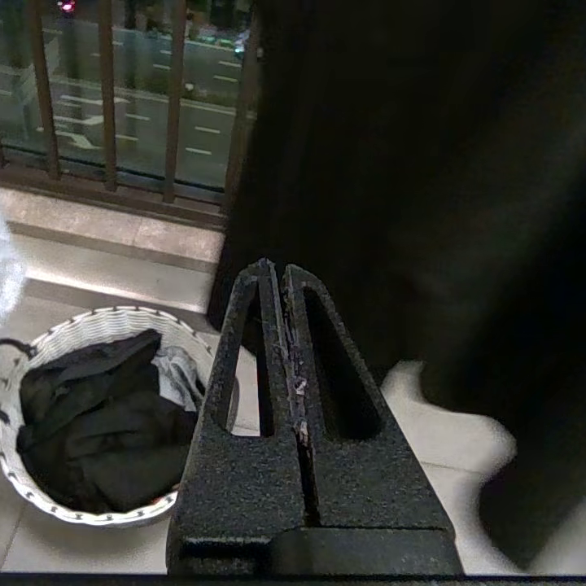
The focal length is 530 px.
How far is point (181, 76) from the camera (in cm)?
93.9
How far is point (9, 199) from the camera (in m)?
1.153
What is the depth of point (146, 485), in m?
0.773
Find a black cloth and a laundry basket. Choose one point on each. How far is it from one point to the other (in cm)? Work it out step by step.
Black cloth: at (106, 434), depth ≈ 81.7 cm
Laundry basket: at (110, 324), depth ≈ 94.5 cm
Gap across the image ≈ 16.5 cm
Depth gap = 94.5 − 81.7 = 12.8 cm
Straight-line distance = √(gap across the image² + depth gap²) = √(16.5² + 12.8²) = 20.9 cm
